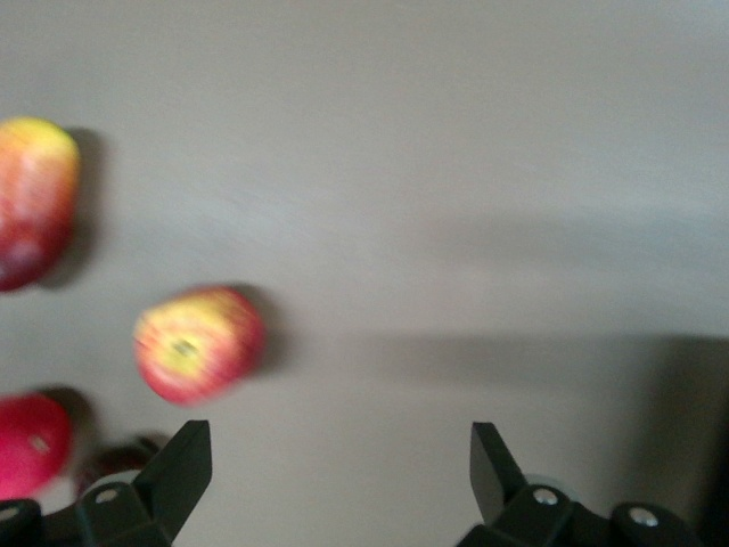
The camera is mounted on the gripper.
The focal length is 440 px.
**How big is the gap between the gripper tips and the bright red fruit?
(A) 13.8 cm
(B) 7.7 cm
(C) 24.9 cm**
(C) 24.9 cm

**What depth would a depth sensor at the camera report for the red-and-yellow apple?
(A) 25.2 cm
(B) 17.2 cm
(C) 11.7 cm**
(A) 25.2 cm

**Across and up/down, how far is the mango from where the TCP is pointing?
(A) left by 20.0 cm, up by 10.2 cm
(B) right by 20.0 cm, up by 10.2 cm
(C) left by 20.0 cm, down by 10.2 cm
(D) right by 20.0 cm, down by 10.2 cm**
(A) left by 20.0 cm, up by 10.2 cm

